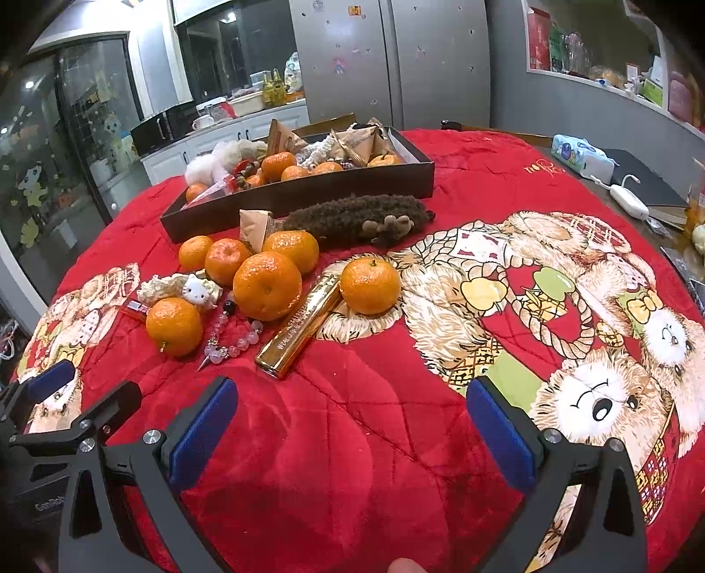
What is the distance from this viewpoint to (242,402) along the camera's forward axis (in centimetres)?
13.3

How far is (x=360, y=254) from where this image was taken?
21.1 centimetres

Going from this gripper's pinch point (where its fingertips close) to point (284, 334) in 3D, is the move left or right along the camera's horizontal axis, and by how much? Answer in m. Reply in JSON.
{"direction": "left", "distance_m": 0.040}

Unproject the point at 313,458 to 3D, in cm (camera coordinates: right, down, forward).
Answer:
(-1.8, 7.4, 11.0)

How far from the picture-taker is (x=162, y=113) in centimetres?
114.4

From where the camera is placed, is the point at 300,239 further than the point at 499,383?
Yes

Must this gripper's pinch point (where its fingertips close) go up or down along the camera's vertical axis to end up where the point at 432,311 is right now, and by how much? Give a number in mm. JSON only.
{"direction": "up", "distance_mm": 29}

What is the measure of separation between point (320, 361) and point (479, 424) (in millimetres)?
89

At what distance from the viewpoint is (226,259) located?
0.19 meters

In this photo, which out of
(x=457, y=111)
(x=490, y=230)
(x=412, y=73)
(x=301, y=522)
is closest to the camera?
(x=301, y=522)

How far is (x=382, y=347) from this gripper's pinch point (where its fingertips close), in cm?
2.7

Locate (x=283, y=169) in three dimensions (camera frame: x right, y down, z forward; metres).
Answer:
(-0.074, -0.142, 0.266)

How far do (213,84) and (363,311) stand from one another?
2332 millimetres

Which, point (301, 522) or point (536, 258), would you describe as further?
point (536, 258)

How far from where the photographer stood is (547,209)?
236mm

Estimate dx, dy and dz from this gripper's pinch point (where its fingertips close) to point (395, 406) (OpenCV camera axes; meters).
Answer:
(0.020, 0.015, -0.005)

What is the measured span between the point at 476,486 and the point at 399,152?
0.40 metres

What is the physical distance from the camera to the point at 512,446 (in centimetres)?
6.5

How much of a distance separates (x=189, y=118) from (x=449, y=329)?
2170 mm

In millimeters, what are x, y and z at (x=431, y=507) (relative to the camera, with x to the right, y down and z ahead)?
(34, 89, 88)

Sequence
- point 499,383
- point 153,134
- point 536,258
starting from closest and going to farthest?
point 499,383 → point 536,258 → point 153,134

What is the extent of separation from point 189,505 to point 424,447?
0.12 metres

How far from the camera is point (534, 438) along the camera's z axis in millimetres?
61

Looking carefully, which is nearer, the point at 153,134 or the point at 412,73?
the point at 412,73

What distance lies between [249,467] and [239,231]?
23.1 cm

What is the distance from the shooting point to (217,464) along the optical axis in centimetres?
10.7

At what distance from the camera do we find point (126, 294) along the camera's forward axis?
0.22 meters
